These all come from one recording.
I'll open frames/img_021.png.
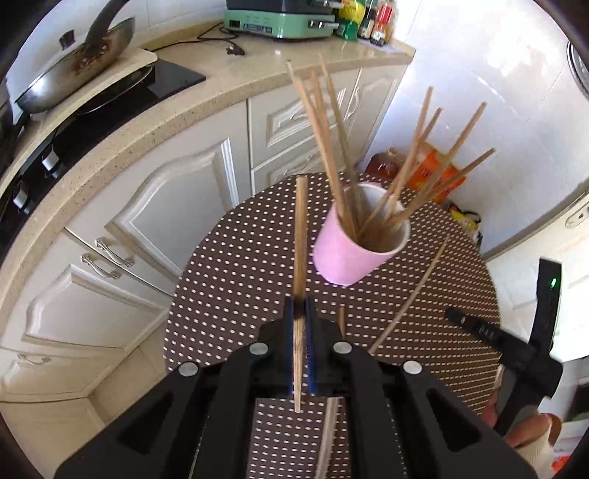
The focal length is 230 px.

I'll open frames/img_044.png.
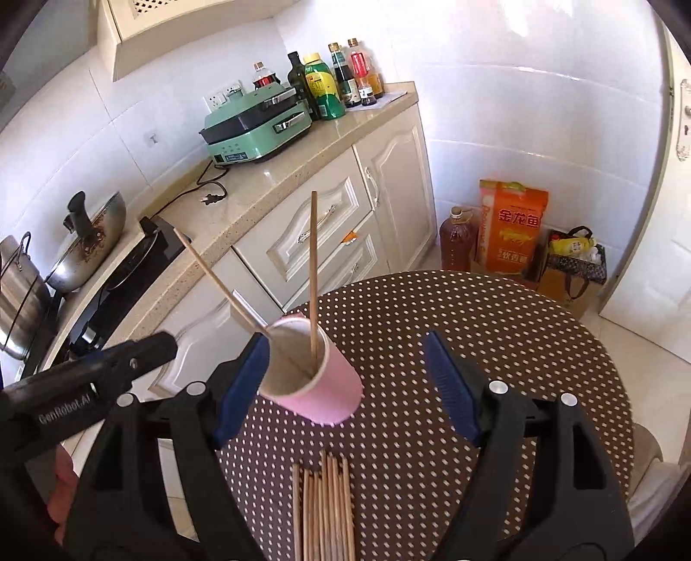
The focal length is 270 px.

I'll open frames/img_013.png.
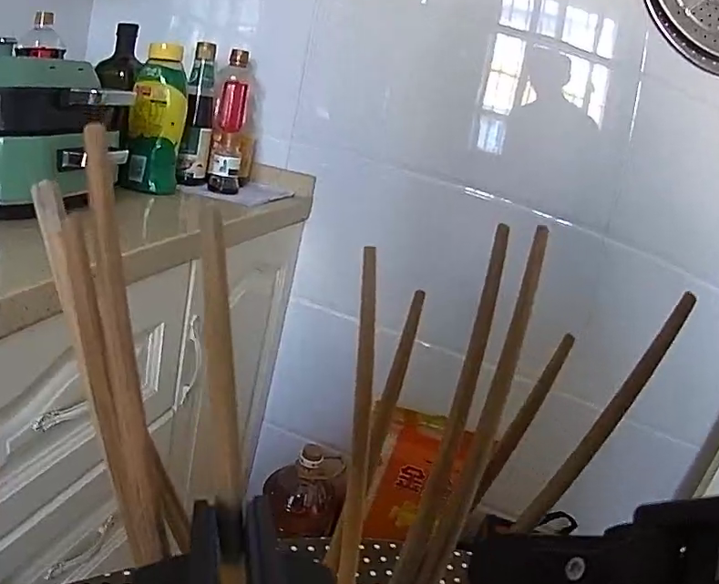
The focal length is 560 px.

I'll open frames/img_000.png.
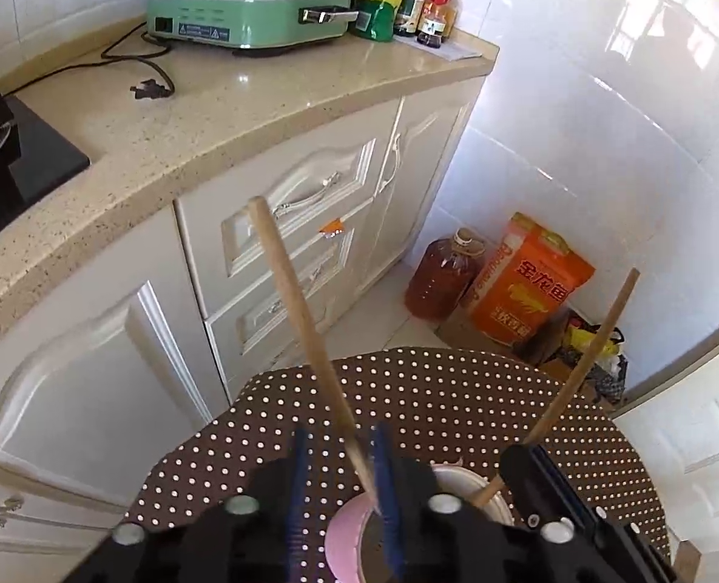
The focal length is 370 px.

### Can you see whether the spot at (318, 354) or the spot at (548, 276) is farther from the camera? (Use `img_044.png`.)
the spot at (548, 276)

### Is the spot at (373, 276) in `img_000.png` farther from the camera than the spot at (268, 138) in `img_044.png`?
yep

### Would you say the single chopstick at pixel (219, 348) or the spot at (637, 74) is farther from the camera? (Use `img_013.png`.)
the spot at (637, 74)

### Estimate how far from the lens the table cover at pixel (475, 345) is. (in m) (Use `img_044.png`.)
0.262 metres

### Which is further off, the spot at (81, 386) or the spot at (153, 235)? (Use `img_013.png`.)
the spot at (153, 235)

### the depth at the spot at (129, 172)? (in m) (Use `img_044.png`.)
0.635 metres

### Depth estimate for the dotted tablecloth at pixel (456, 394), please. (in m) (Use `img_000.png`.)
0.292 metres

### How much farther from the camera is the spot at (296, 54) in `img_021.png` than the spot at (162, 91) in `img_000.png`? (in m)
0.081 metres

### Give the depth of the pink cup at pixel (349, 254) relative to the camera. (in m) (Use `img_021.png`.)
0.198 metres

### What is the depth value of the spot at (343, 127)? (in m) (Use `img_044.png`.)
0.649 metres

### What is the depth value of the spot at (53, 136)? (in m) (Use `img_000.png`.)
0.270 metres

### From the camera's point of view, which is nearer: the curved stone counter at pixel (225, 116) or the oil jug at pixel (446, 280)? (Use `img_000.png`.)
the curved stone counter

